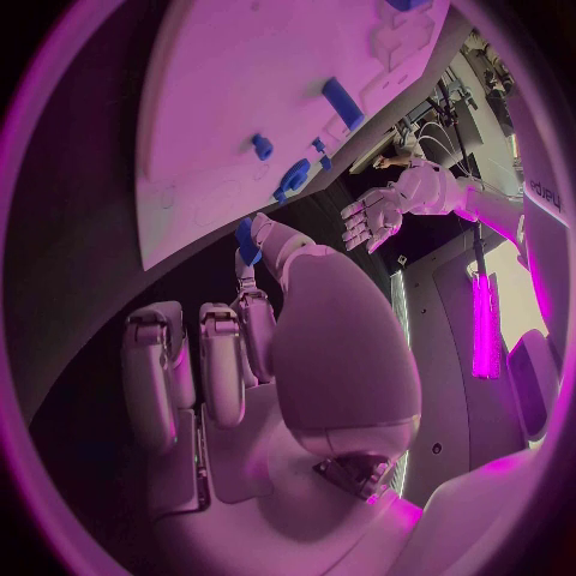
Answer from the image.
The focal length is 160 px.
Query: Given the point at (x=424, y=301) and the point at (x=275, y=121), return the one farther from the camera. Tell me briefly.
Result: The farther one is the point at (x=424, y=301).
Query: Given the point at (x=417, y=274) and the point at (x=265, y=184), return the one farther from the camera. Tell me briefly.
Result: The farther one is the point at (x=417, y=274).
Query: Given the point at (x=169, y=233) and the point at (x=409, y=312), return the one farther from the camera. Tell me briefly.
Result: The farther one is the point at (x=409, y=312).
